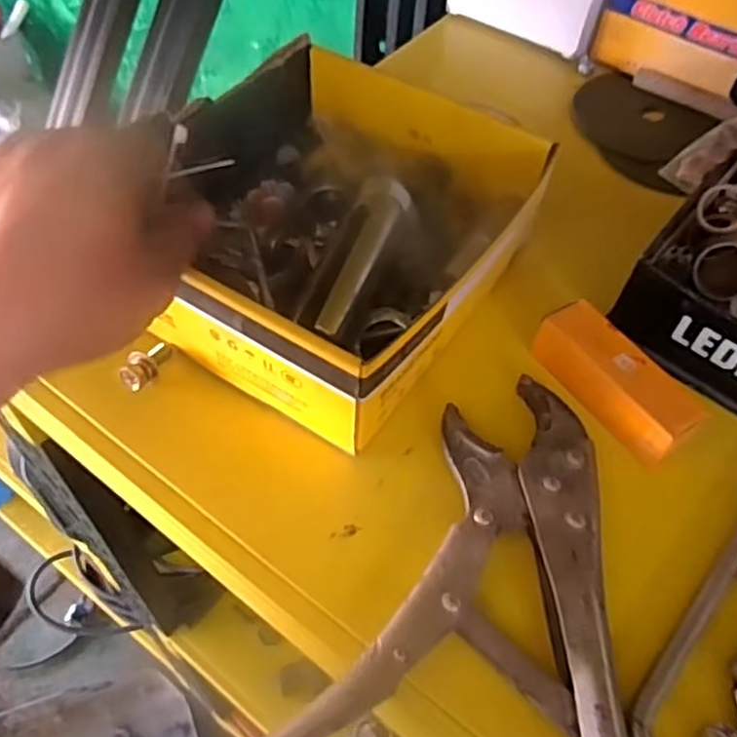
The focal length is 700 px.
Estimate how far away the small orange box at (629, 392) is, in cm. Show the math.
Edges: (545, 318), (683, 443)
True span ≈ 8.8 cm
Span in pixels = √((683 - 545)² + (443 - 318)²) = 186 px
Depth = focal length × true span / span in pixels = 700 × 8.8 / 186 = 33.1 cm
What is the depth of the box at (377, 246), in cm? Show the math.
Edges: (410, 86), (276, 412)
True span ≈ 18.0 cm
Span in pixels = √((410 - 276)² + (412 - 86)²) = 352 px
Depth = focal length × true span / span in pixels = 700 × 18.0 / 352 = 35.8 cm
